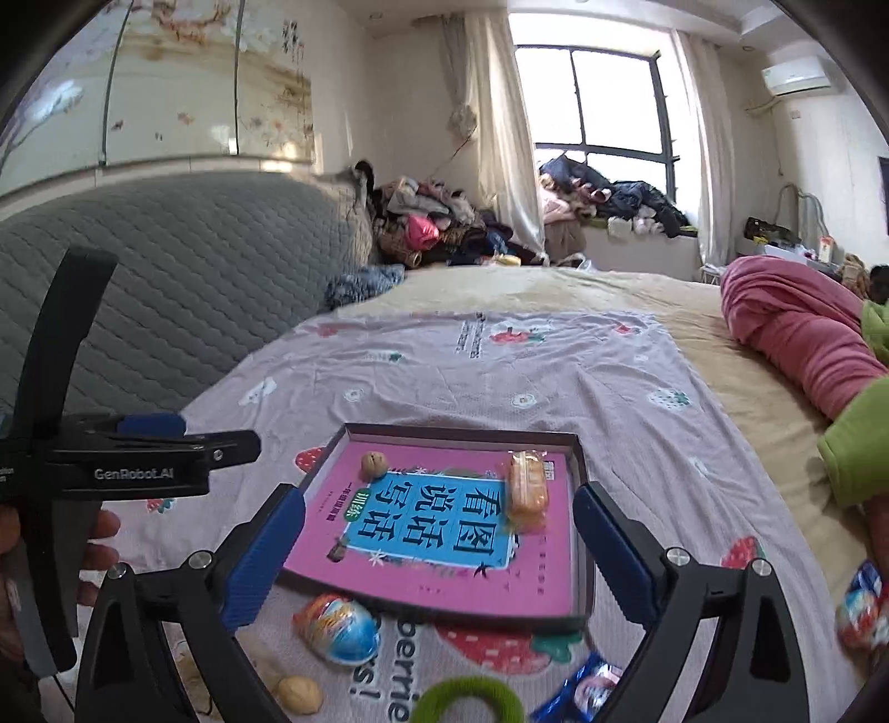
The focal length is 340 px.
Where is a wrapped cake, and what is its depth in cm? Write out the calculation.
Location: (528, 487)
Edge pixels: (505, 492), (548, 491)
Apparent size = sqrt((548 - 505)**2 + (492 - 491)**2) = 43 px
True size ~ 4.2 cm
Depth = focal length * true size / apparent size = 340 * 4.2 / 43 = 33.2 cm
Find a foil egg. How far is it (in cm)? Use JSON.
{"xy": [339, 629], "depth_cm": 19.4}
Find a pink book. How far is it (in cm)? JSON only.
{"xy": [445, 573], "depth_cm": 27.4}
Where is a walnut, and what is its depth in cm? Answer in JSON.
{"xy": [374, 465], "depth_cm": 38.0}
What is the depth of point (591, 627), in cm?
20.3
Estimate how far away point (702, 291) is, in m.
1.043
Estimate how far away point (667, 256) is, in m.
2.149
